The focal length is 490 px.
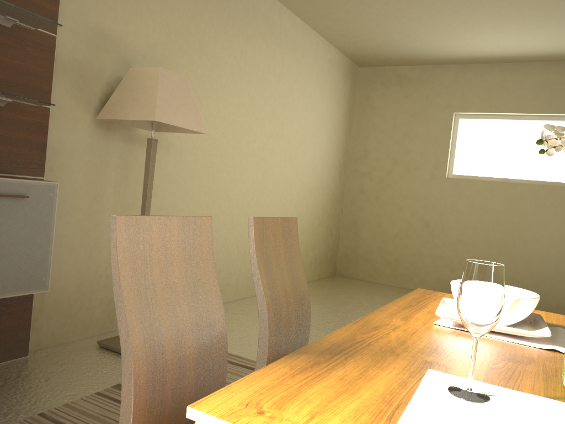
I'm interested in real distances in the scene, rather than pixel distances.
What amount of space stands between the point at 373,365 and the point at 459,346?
0.32m

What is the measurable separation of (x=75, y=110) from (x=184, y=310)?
2.21 m

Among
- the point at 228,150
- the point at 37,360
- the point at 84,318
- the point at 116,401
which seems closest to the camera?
the point at 116,401

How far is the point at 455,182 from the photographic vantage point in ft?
20.7

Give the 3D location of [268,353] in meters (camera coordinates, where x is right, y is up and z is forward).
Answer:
(-0.05, -0.46, 1.57)

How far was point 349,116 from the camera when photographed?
22.4ft

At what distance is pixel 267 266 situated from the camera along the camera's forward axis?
1645mm

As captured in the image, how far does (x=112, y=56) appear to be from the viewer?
3.18 metres

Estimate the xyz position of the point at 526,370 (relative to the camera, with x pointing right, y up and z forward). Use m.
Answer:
(0.51, -0.33, 1.03)

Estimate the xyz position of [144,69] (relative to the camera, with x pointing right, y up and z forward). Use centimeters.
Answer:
(-85, 88, 302)

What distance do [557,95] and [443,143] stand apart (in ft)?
4.53

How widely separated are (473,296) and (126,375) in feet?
2.41

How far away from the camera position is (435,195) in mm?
6419

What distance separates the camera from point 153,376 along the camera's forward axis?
43.5 inches

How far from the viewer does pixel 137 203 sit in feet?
11.5

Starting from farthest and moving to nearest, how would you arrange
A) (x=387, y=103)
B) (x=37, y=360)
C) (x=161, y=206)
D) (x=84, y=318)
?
1. (x=387, y=103)
2. (x=161, y=206)
3. (x=84, y=318)
4. (x=37, y=360)

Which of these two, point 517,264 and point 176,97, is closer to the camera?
point 176,97

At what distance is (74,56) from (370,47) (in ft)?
13.1

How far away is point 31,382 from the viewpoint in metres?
2.51

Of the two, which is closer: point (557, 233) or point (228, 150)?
point (228, 150)

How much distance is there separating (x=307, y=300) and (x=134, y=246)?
90 centimetres

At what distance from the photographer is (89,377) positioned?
2646 mm
